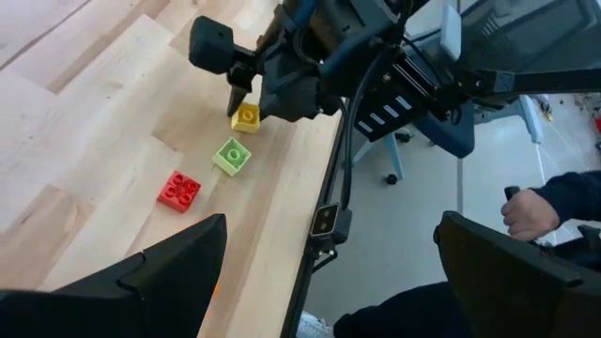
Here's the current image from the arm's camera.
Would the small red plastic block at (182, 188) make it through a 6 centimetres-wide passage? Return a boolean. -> true
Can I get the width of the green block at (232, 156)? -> approximately 3.3 centimetres
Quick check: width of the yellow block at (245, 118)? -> approximately 3.3 centimetres
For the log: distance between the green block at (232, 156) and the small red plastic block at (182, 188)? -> approximately 7.3 centimetres
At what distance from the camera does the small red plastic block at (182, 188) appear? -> approximately 31.6 centimetres
